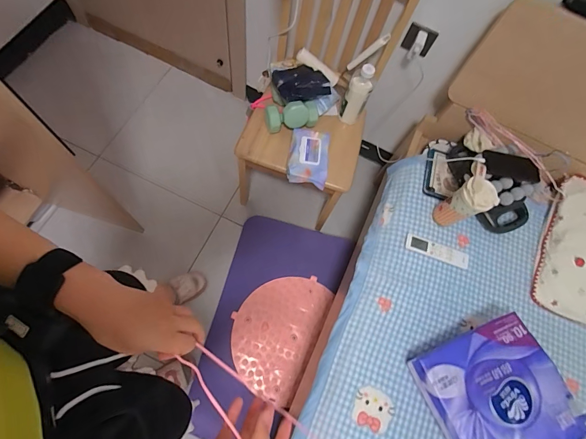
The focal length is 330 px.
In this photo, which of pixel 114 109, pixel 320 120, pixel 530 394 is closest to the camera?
pixel 530 394

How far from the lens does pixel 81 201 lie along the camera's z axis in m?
1.215

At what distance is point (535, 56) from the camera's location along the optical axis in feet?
2.797

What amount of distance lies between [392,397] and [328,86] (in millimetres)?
889

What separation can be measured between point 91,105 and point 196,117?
0.453 meters

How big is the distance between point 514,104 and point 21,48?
1.928 m

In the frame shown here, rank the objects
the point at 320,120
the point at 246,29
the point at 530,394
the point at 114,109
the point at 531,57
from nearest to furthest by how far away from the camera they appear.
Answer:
the point at 530,394
the point at 531,57
the point at 320,120
the point at 246,29
the point at 114,109

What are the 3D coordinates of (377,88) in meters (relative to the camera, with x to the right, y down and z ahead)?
(0.314, -0.484, 1.216)

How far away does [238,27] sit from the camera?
1.323 meters

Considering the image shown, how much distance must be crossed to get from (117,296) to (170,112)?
1367 mm

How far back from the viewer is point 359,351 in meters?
0.853

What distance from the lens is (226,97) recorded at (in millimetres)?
1550

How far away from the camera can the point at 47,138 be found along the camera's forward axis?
1.023 m

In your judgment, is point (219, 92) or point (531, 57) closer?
point (531, 57)

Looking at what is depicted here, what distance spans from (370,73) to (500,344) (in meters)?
0.791

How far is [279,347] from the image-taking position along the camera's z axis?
4.099ft

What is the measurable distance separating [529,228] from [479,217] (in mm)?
165

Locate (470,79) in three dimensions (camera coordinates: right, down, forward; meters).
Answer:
(0.513, -0.407, 0.953)

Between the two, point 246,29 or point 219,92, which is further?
point 219,92

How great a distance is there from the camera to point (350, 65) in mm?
1074

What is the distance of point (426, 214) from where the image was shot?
99.3cm

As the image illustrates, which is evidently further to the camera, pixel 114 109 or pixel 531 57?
pixel 114 109

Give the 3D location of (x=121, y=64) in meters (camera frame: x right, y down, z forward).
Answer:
(-0.809, -0.732, 1.549)
